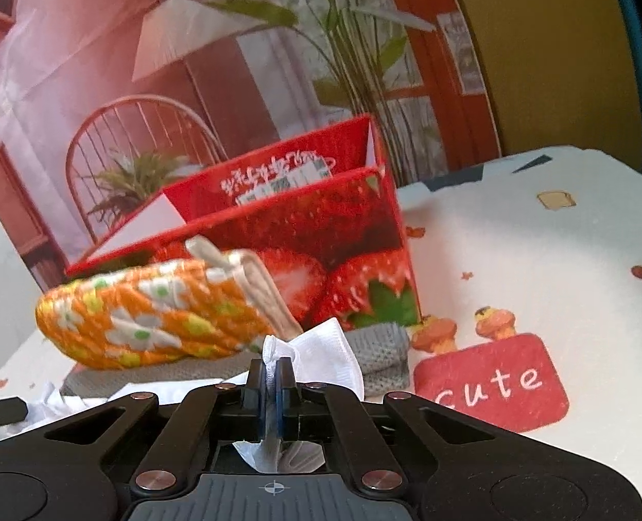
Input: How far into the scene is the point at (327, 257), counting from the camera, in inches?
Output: 10.5 in
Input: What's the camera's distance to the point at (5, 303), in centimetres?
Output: 95.4 cm
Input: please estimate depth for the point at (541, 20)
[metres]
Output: 0.444 m
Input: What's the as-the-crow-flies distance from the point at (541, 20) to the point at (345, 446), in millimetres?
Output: 662 mm
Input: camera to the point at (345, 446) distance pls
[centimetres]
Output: 6.7 cm
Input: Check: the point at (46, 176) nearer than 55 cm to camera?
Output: No
